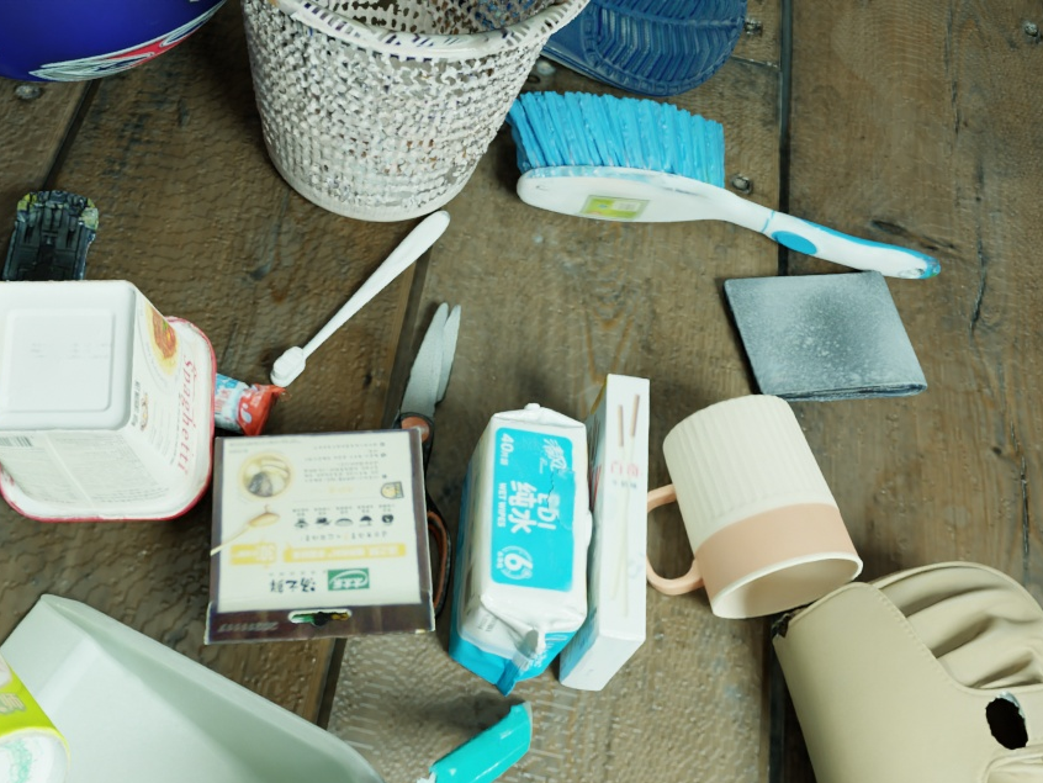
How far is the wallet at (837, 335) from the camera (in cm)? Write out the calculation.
Opposite edges: (724, 283), (926, 386)
Actual size: about 15.3 cm
Apparent size = sqrt((926 - 724)^2 + (386 - 283)^2) = 227 px
Focal length: about 1130 px
Depth = focal length * actual size / apparent size = 1130 * 15.3 / 227 = 76.2 cm
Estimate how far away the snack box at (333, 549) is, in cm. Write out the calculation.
Opposite edges: (210, 537), (429, 537)
Actual size: about 11.5 cm
Apparent size = 429 - 210 = 219 px
Depth = focal length * actual size / apparent size = 1130 * 11.5 / 219 = 59.3 cm
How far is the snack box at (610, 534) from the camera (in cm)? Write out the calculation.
Opposite edges: (632, 377), (598, 690)
Actual size: about 17.5 cm
Apparent size = sqrt((632 - 598)^2 + (690 - 377)^2) = 315 px
Depth = focal length * actual size / apparent size = 1130 * 17.5 / 315 = 62.8 cm
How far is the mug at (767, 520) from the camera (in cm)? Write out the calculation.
Opposite edges: (754, 395), (754, 617)
Actual size: about 12.8 cm
Apparent size = 617 - 395 = 222 px
Depth = focal length * actual size / apparent size = 1130 * 12.8 / 222 = 65.2 cm
